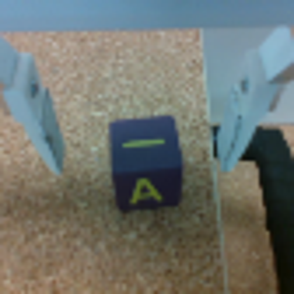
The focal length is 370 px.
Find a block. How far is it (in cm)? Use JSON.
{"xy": [145, 155], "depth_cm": 17.6}
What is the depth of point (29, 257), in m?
0.185
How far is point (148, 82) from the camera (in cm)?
26.9
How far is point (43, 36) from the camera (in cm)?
31.1
